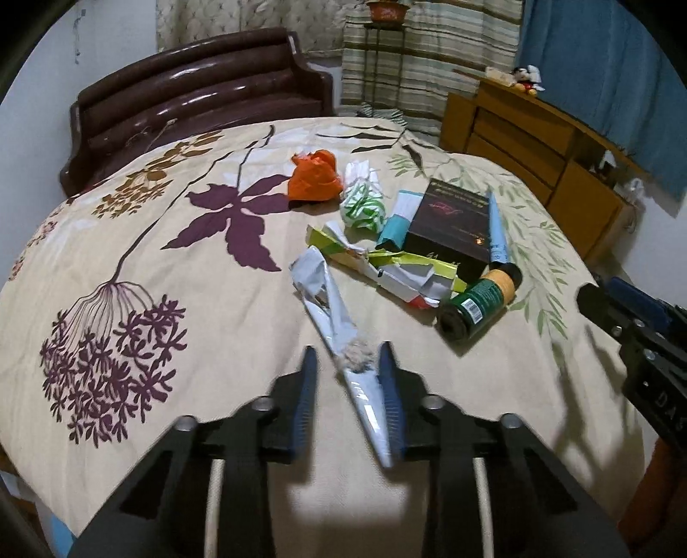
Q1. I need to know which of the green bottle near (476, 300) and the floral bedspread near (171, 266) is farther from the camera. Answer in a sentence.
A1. The more distant is the floral bedspread.

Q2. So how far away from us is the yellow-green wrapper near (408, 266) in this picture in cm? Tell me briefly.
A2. 13.6 cm from the camera.

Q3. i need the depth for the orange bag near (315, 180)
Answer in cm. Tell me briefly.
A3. Somewhere near 18.0 cm.

